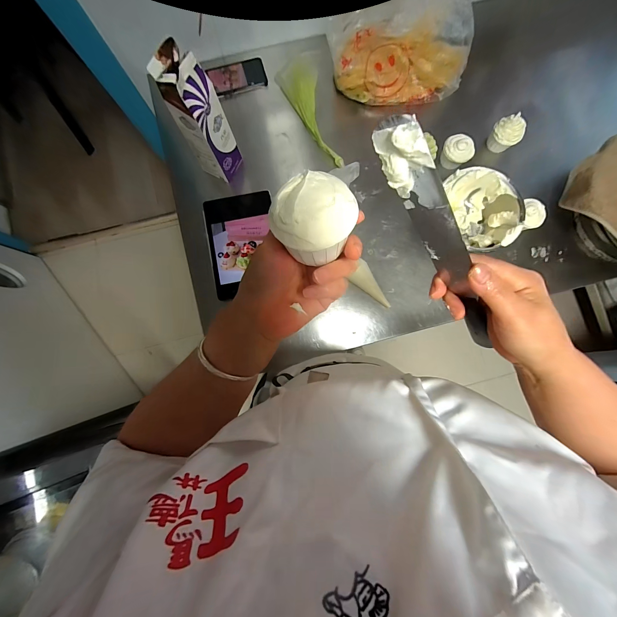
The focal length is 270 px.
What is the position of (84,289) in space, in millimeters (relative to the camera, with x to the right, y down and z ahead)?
(-995, -83, 1218)

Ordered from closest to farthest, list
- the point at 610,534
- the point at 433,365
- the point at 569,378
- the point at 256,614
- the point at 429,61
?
1. the point at 256,614
2. the point at 610,534
3. the point at 569,378
4. the point at 429,61
5. the point at 433,365

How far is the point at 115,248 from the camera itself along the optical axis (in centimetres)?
130.0

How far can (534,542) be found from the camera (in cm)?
15.1

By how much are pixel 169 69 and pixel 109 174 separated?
1.222m

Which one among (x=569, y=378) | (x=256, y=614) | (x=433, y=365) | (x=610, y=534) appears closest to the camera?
(x=256, y=614)

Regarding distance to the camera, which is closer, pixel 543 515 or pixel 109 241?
pixel 543 515

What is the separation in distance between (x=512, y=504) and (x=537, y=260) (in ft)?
2.176

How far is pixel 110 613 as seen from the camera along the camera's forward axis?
123 millimetres

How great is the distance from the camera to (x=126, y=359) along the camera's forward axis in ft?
4.149

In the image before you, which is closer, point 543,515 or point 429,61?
point 543,515

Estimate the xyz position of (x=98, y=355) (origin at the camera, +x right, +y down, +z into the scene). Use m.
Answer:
(-0.895, 0.200, 1.172)

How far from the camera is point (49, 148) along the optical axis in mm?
1231

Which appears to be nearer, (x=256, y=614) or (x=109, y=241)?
(x=256, y=614)

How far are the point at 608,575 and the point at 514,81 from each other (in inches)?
65.24

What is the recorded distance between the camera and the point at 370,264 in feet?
2.081

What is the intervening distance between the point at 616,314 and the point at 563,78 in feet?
3.311

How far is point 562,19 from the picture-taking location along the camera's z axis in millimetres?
972

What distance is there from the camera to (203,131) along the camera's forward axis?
48.4 cm

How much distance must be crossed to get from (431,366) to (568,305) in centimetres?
94.7

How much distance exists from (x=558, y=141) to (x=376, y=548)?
5.281ft

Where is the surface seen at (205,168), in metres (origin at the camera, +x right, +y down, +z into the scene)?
(-0.228, -0.310, 0.606)

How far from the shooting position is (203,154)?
0.556 metres
